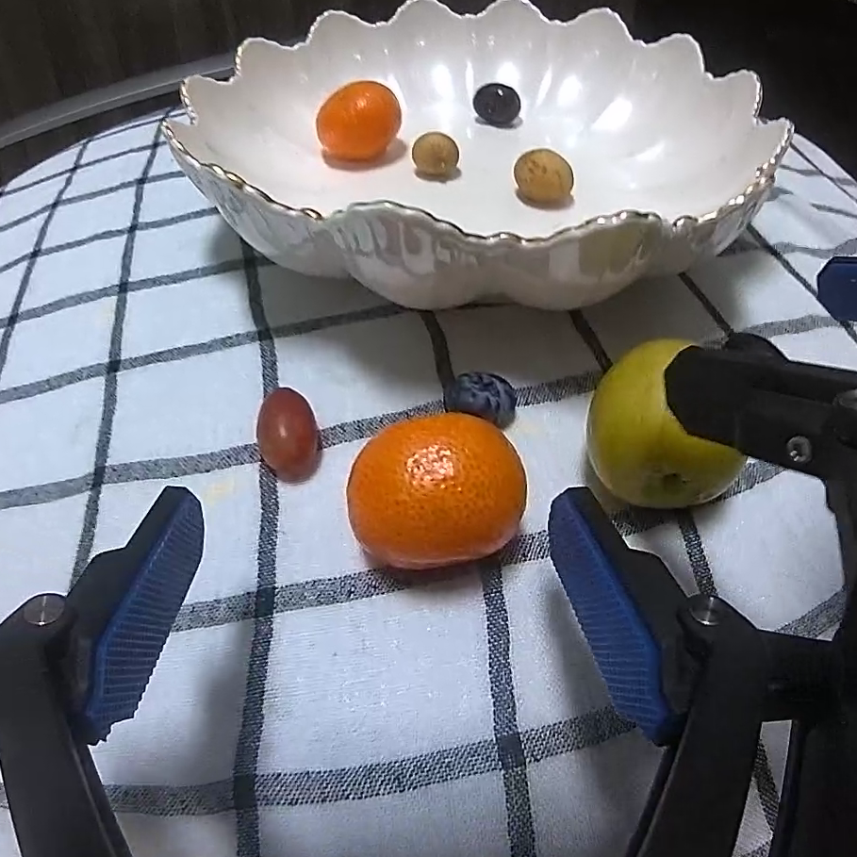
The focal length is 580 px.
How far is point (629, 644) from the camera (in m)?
0.072
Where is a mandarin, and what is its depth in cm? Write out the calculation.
Position in the image: (436, 491)
Edges: (348, 507), (524, 473)
Apparent size = √((524 - 348)² + (507 - 473)²) = 179 px
Physical size ≈ 4.2 cm
Distance = focal length · physical size / apparent size = 580 · 4.2 / 179 = 13.6 cm
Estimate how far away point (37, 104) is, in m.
0.642
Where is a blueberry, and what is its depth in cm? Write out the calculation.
Position in the image: (478, 393)
Edges: (449, 385), (515, 406)
Apparent size = √((515 - 449)² + (406 - 385)²) = 69 px
Physical size ≈ 2.1 cm
Distance = focal length · physical size / apparent size = 580 · 2.1 / 69 = 17.7 cm
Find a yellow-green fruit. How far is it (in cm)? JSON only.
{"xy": [641, 453], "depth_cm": 13.0}
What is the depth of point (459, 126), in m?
0.321
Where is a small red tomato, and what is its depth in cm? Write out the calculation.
Position in the image: (285, 423)
Edges: (287, 387), (287, 480)
Apparent size = 480 - 387 = 93 px
Physical size ≈ 2.9 cm
Distance = focal length · physical size / apparent size = 580 · 2.9 / 93 = 18.1 cm
